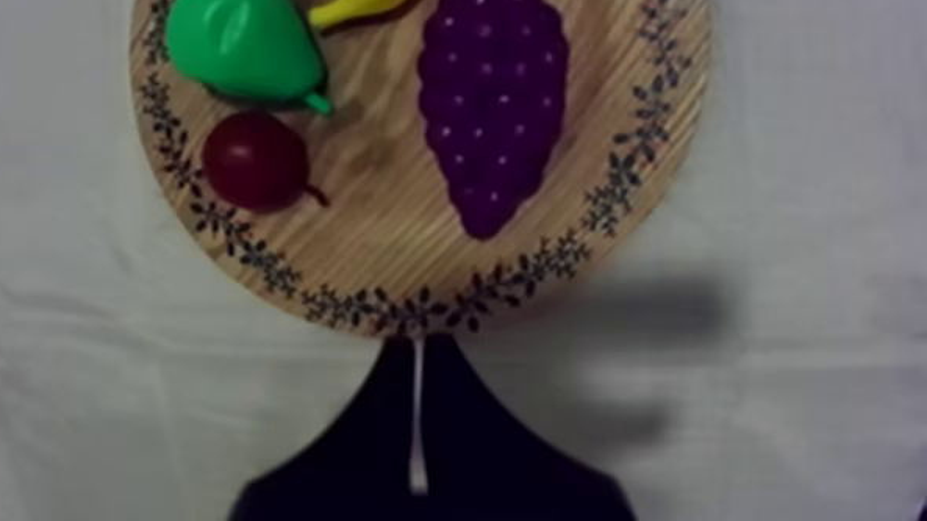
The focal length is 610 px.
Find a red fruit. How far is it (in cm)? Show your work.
Pixel: (255, 160)
Opposite edges: (221, 198), (290, 129)
Apparent size = sqrt((290 - 221)**2 + (198 - 129)**2) = 98 px
True size ~ 5.0 cm
Depth = focal length * true size / apparent size = 610 * 5.0 / 98 = 31.1 cm
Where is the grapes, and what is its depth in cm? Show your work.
Pixel: (491, 88)
Opposite edges: (422, 82), (565, 90)
Apparent size = sqrt((565 - 422)**2 + (90 - 82)**2) = 143 px
True size ~ 6.2 cm
Depth = focal length * true size / apparent size = 610 * 6.2 / 143 = 26.4 cm
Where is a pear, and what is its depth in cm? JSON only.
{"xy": [246, 36], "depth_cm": 26.9}
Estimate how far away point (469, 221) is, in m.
0.286
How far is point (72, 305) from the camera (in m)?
0.400
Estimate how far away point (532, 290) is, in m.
0.296
